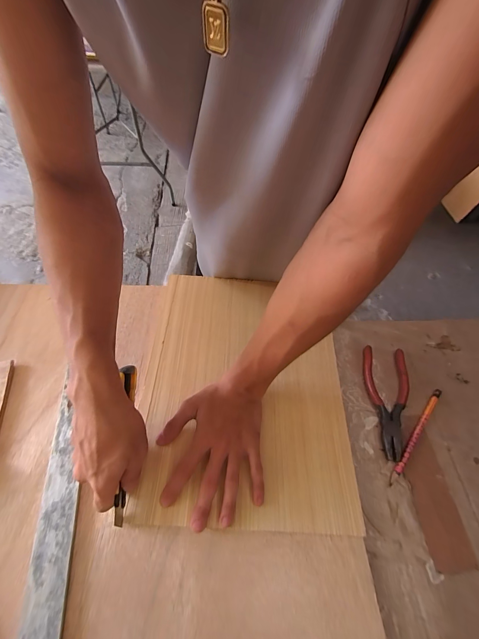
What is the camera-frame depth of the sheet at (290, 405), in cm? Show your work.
Opposite edges: (244, 280), (244, 529)
Physical size parallel to the image plane ≈ 36.0 cm
Size in the image = 529 - 280 = 249 px
Focal length ≈ 270 px
Distance from the camera = focal length * physical size / size in the image = 270 * 36.0 / 249 = 39.0 cm
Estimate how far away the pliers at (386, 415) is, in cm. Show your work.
Opposite edges: (396, 349), (395, 463)
Physical size parallel to the image plane ≈ 16.0 cm
Size in the image = sqrt((396 - 395)^2 + (463 - 349)^2) = 114 px
Distance from the camera = focal length * physical size / size in the image = 270 * 16.0 / 114 = 37.9 cm
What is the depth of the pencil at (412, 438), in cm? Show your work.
Opposite edges: (439, 389), (390, 486)
Physical size parallel to the image plane ≈ 14.4 cm
Size in the image = sqrt((439 - 390)^2 + (486 - 389)^2) = 109 px
Distance from the camera = focal length * physical size / size in the image = 270 * 14.4 / 109 = 35.7 cm
